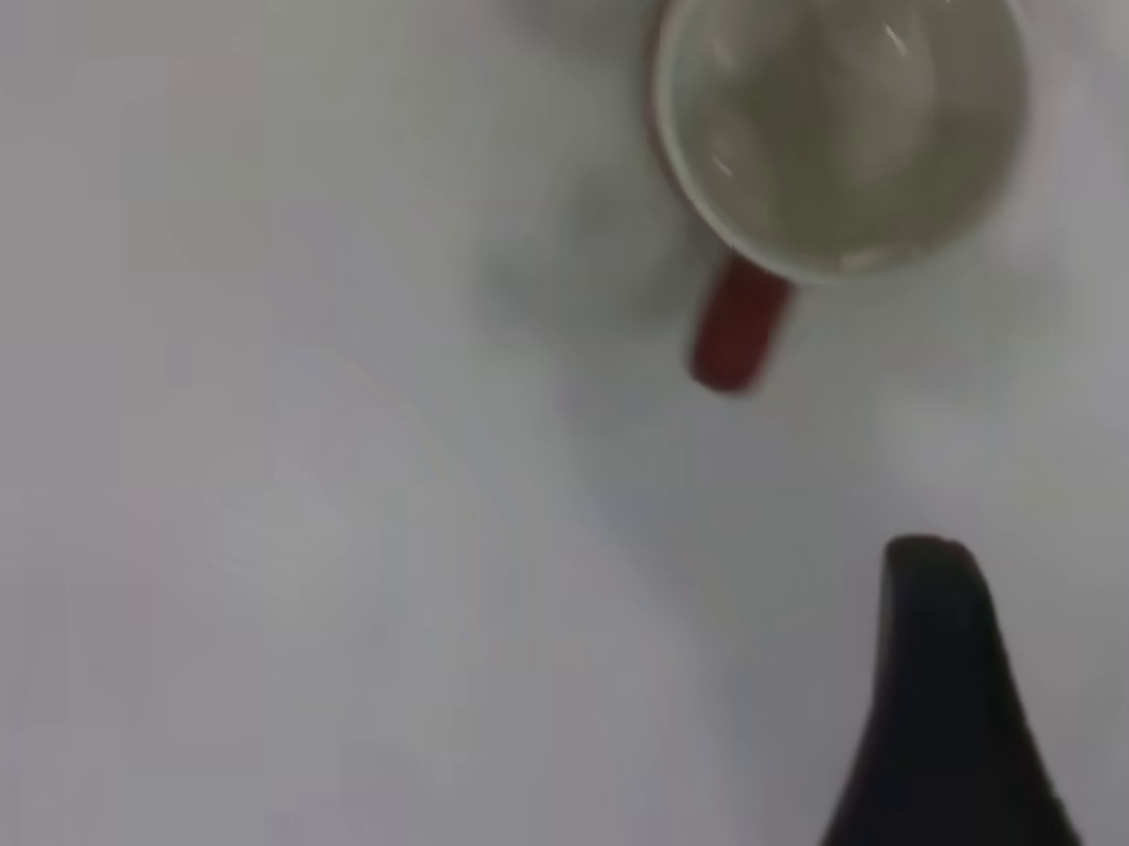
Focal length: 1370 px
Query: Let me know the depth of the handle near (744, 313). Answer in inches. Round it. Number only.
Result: 15
